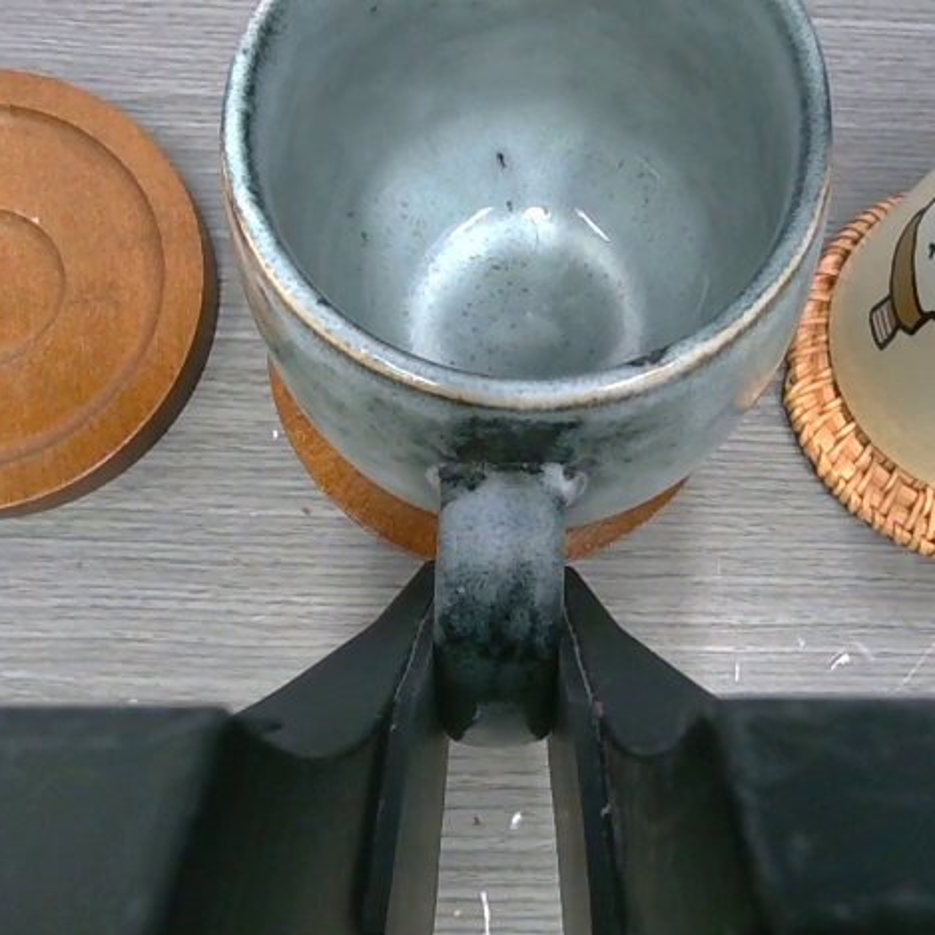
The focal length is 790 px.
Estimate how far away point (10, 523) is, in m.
0.184
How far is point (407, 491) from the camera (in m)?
0.123
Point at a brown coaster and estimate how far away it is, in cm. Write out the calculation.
Location: (48, 274)
Edges: (49, 78), (49, 505)
Apparent size = 505 - 78 = 427 px
Actual size ~ 10.5 cm
Distance = focal length * actual size / apparent size = 790 * 10.5 / 427 = 19.4 cm
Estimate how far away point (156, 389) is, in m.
0.180
